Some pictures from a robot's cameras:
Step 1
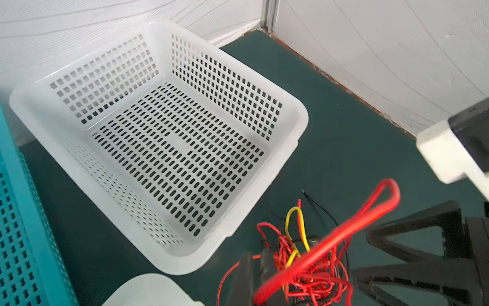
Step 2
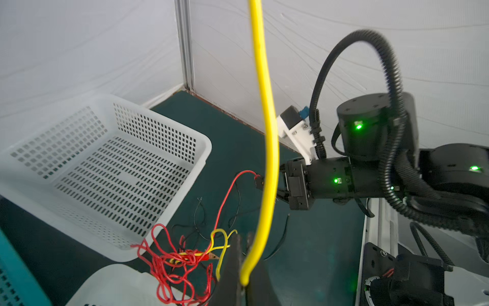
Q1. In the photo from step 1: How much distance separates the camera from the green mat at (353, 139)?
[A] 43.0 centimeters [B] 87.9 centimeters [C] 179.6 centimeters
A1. A

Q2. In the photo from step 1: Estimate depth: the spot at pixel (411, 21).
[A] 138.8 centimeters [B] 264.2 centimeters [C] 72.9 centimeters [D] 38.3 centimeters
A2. D

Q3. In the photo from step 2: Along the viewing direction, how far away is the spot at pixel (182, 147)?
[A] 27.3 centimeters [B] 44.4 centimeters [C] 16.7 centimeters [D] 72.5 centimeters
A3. B

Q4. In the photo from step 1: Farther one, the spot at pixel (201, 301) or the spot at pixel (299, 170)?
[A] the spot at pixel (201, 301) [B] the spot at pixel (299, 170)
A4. B

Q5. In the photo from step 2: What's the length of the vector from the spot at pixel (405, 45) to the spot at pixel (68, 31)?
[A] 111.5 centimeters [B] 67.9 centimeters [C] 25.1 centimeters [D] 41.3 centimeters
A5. B

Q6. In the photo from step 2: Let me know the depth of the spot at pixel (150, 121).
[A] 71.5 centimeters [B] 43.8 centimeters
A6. B

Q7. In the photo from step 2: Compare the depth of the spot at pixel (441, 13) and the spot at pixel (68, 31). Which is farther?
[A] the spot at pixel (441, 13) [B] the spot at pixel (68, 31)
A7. B

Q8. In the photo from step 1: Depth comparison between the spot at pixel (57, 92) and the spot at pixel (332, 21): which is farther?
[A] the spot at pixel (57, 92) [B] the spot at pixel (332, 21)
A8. B

